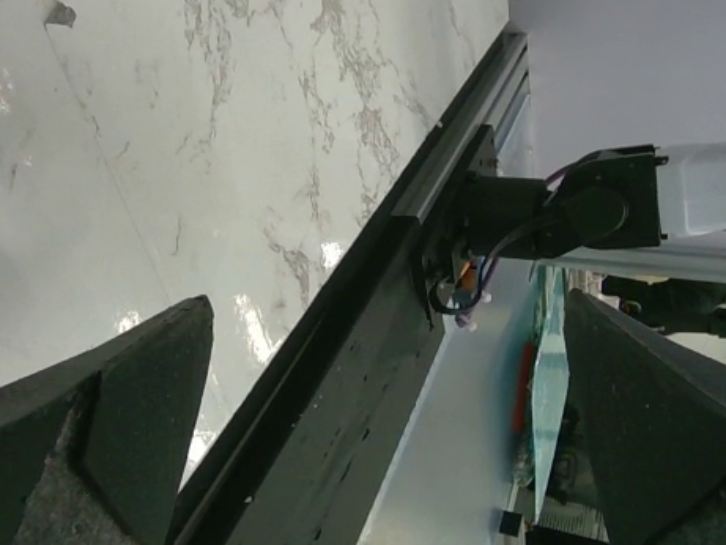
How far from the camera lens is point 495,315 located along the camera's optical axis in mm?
641

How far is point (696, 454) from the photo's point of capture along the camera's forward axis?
8.3 cm

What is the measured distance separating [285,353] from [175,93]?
0.14 meters

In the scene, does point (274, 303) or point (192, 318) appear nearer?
point (192, 318)

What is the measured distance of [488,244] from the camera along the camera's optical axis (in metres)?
0.46

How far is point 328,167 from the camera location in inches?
11.59

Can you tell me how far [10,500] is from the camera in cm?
7.5

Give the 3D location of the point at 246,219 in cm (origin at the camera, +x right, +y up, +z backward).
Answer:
(-4.5, 2.1, -24.0)

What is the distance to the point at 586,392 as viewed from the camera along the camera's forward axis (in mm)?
133

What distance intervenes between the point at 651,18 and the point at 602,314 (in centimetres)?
61.4

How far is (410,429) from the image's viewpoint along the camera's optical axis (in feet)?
1.42

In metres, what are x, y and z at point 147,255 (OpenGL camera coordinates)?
(-0.067, 0.005, -0.196)

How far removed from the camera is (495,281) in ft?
2.05

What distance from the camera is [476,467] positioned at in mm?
624

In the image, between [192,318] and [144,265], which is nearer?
[192,318]

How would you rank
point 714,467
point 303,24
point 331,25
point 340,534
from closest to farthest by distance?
point 714,467 → point 303,24 → point 331,25 → point 340,534

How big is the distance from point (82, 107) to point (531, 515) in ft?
2.71

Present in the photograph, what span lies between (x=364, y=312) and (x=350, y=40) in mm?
145

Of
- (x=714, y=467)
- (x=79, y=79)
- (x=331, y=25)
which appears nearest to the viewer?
(x=714, y=467)

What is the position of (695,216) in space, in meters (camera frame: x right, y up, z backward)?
(0.216, 0.036, -0.387)

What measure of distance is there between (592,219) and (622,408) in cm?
31.8

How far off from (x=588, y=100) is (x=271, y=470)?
1.940 feet

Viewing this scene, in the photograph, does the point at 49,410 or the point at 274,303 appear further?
the point at 274,303
